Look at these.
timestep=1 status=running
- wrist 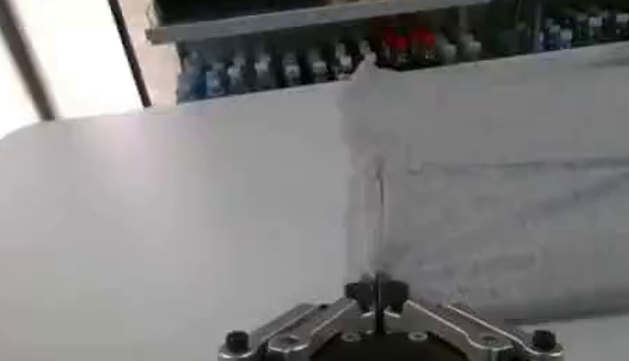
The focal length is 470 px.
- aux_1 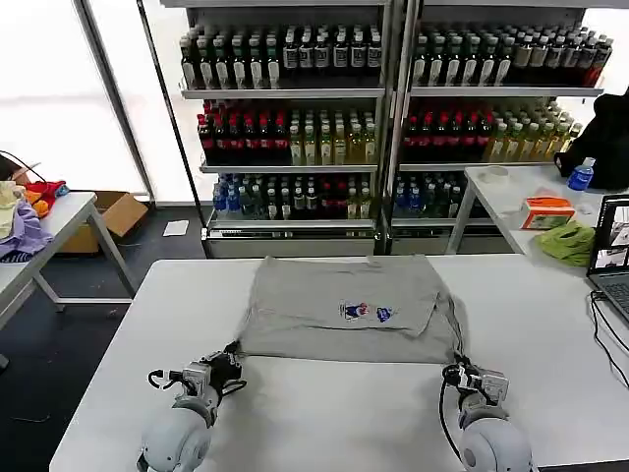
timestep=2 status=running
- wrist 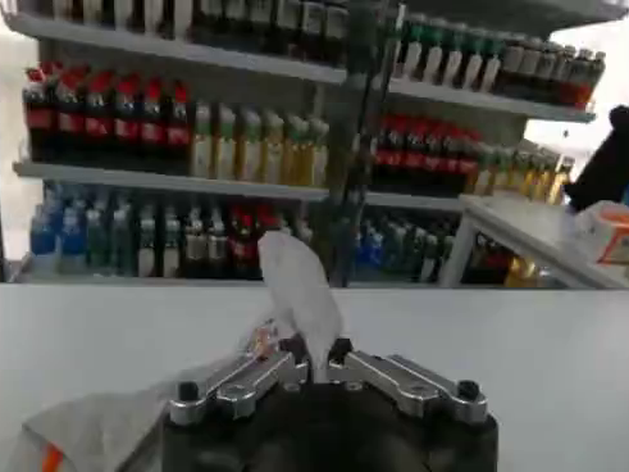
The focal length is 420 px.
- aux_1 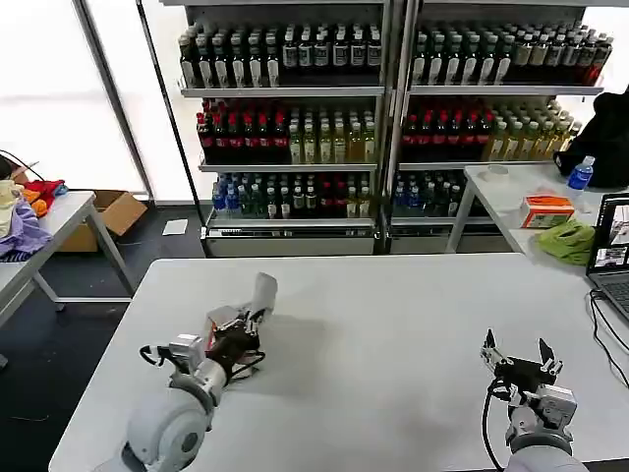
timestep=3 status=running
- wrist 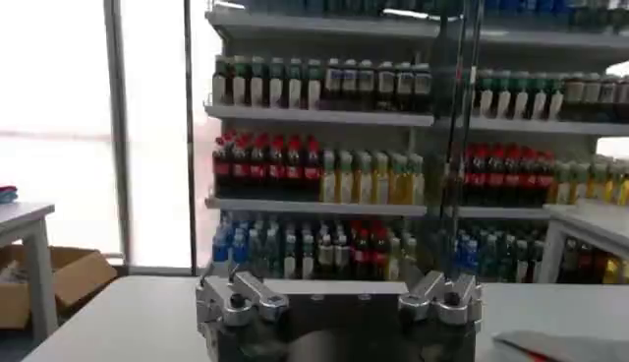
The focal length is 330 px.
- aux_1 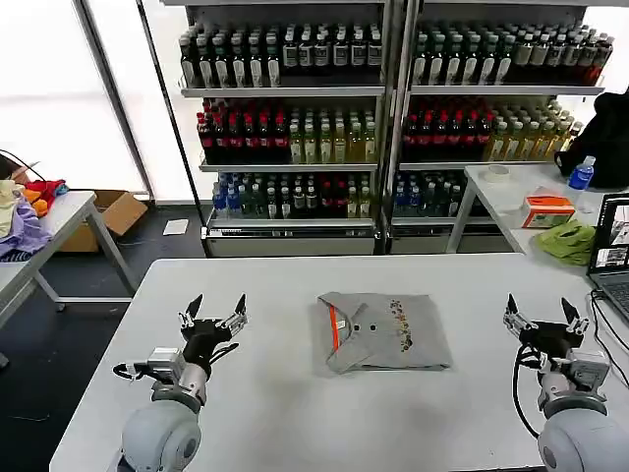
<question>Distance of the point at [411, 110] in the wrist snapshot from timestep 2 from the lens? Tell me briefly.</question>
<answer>5.6 ft, roughly.</answer>
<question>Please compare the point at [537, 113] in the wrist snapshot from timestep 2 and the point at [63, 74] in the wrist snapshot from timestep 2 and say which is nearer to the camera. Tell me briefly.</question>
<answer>It's the point at [63, 74] in the wrist snapshot from timestep 2.</answer>
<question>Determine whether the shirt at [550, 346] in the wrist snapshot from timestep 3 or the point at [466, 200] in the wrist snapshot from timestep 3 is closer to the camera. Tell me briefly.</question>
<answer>The closer one is the shirt at [550, 346] in the wrist snapshot from timestep 3.</answer>
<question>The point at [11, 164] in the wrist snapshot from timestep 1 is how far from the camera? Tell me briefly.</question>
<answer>Around 1.2 ft.</answer>
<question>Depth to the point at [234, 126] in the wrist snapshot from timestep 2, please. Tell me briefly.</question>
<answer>The depth is 4.1 ft.</answer>
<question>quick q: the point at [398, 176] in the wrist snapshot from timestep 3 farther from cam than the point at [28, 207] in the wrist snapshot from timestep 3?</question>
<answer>Yes.</answer>
